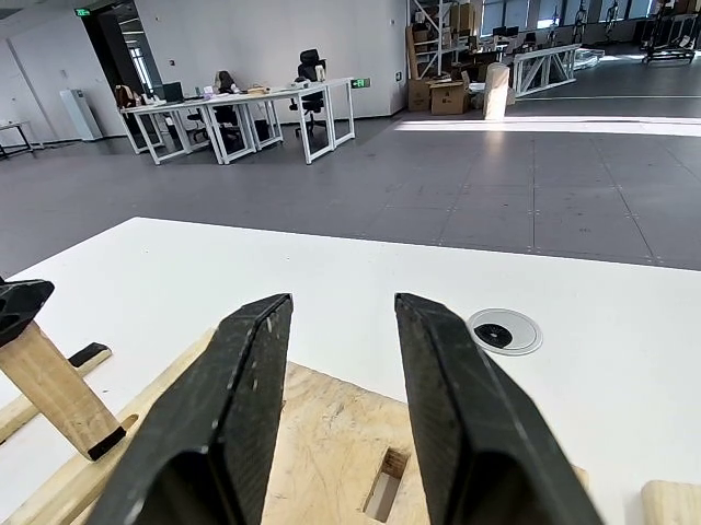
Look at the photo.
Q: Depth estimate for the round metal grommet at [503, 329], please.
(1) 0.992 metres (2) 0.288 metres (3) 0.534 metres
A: 2
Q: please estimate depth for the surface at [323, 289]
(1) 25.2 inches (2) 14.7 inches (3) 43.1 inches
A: 2
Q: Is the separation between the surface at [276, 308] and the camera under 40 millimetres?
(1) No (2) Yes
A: 1
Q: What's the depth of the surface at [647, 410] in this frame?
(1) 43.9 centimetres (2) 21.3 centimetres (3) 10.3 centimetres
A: 2
